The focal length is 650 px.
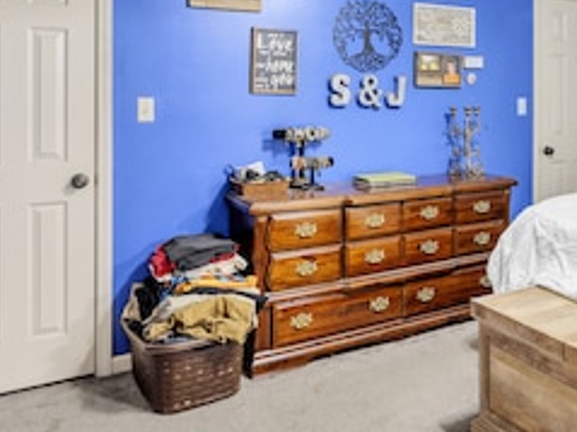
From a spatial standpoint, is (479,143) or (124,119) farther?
(479,143)

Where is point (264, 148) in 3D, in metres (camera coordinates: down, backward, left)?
(-0.38, -3.75, 0.10)

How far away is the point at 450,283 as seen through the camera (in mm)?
3722

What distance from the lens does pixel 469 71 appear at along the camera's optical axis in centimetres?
414

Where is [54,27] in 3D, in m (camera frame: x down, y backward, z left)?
(-0.88, -3.27, 1.01)

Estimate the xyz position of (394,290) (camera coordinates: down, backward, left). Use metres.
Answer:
(0.39, -3.61, -0.59)

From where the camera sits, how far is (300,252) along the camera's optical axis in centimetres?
338

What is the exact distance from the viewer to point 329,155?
3871mm

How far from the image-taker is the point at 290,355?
11.2 feet

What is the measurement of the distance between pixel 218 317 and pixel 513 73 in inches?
100

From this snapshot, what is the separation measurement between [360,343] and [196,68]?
1.65 meters

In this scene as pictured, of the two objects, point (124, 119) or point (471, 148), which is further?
point (471, 148)

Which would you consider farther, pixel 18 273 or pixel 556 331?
pixel 18 273

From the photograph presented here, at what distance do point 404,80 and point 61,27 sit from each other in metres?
1.83

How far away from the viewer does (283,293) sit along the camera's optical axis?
339 centimetres

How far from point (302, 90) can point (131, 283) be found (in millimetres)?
1280

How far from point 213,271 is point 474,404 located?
130 cm

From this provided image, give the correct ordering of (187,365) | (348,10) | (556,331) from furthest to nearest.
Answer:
(348,10)
(187,365)
(556,331)

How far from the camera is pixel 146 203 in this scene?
356 cm

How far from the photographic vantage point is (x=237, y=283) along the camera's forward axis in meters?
3.21

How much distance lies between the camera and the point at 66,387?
3520 millimetres

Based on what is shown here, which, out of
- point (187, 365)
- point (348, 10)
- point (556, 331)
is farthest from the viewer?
point (348, 10)

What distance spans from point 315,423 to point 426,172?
5.94 feet
